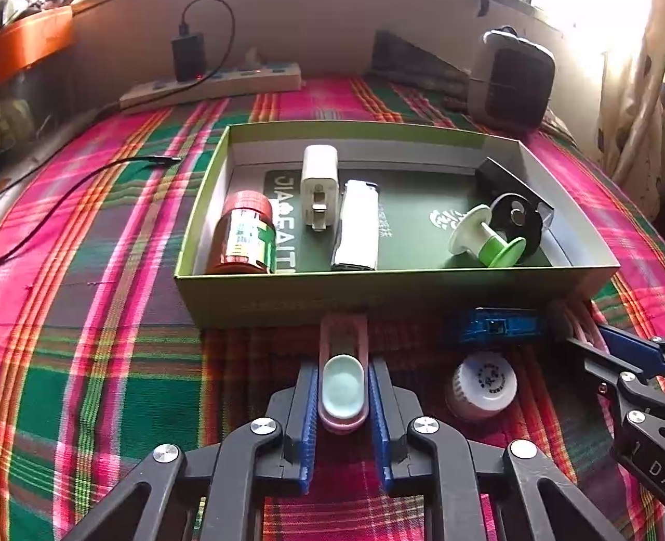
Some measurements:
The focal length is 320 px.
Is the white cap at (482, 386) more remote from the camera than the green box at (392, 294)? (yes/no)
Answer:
No
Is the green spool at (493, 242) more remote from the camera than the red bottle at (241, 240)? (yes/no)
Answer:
Yes
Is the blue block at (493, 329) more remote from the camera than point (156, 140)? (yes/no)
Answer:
No
